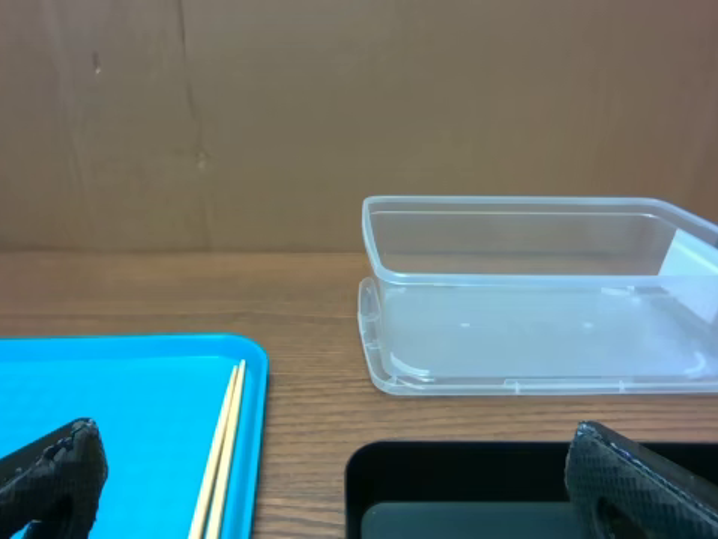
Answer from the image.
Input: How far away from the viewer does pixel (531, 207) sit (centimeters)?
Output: 50.5 cm
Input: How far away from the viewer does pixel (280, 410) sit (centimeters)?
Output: 36.7 cm
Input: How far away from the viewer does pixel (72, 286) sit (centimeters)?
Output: 53.3 cm
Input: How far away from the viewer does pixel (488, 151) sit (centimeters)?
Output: 58.9 cm
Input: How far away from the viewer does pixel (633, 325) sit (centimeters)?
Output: 37.7 cm
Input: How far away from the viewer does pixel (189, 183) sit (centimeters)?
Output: 59.1 cm
